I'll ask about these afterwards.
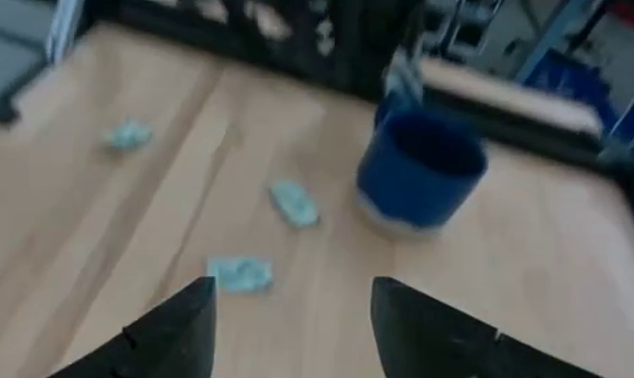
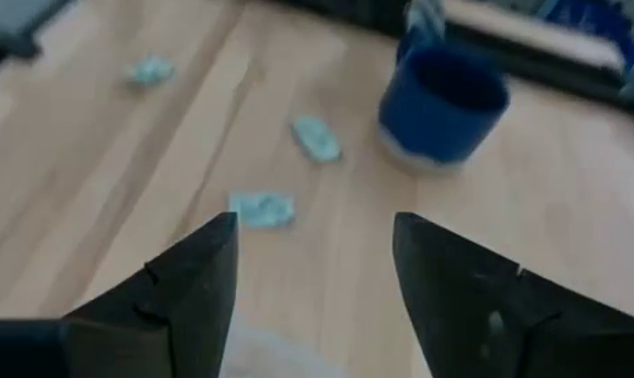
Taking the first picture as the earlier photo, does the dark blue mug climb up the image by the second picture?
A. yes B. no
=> A. yes
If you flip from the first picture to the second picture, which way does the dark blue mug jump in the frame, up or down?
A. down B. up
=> B. up
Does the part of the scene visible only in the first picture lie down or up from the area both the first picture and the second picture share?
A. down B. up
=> B. up
